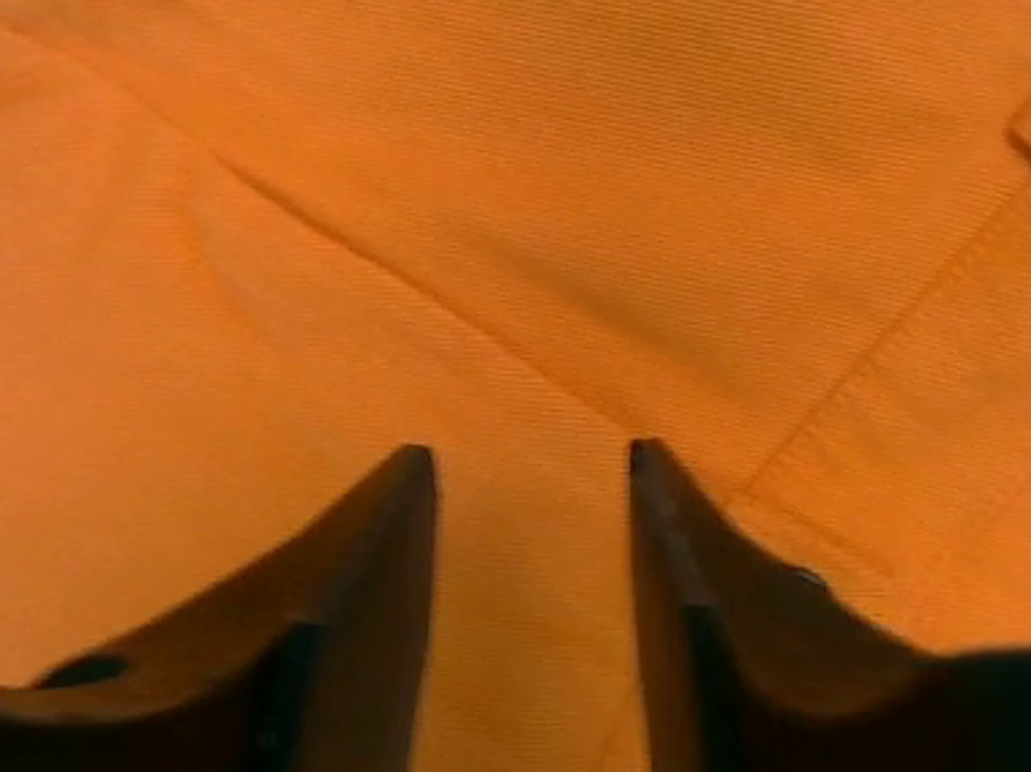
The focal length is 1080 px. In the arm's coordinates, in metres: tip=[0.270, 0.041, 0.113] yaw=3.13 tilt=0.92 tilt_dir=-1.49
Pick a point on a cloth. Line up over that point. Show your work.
Cloth: pixel (876, 88)
Going straight down, the gripper lands at: (593, 435)
Error right in the image ~ 0.059 m
Error up in the image ~ 0.071 m
Image right, in the arm's axes = (cos(yaw), sin(yaw)) = (cos(3.13), sin(3.13)) = (-1.000, 0.012)
Image up, in the arm's axes = (-sin(yaw), cos(yaw)) = (-0.012, -1.000)
Move = error right * image right + error up * image up = 0.059 * (-1.000, 0.012) + 0.071 * (-0.012, -1.000) = (-0.060, -0.070) m
New position = tip + move = (0.270, 0.041) + (-0.060, -0.070) = (0.210, -0.029) m
Length of the move = sqrt((-0.060)**2 + (-0.070)**2) = 0.092 m
Lined up already (within 0.02 m)? 0.092 >= 0.02, so no
